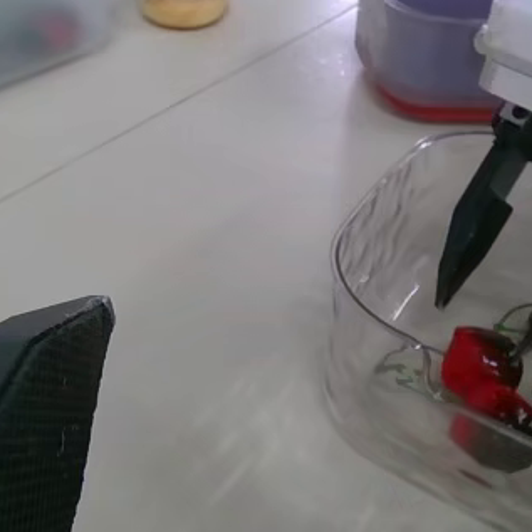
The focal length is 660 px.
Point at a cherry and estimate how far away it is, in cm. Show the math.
Pixel: (480, 356)
Endpoints: (443, 362), (521, 362)
Span in the image = 521 - 443 = 78 px
Physical span ≈ 2.9 cm
Depth = focal length · physical span / span in the image = 660 · 2.9 / 78 = 24.5 cm
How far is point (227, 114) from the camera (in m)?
0.447
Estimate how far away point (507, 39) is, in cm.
19.0
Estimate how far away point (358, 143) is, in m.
0.425
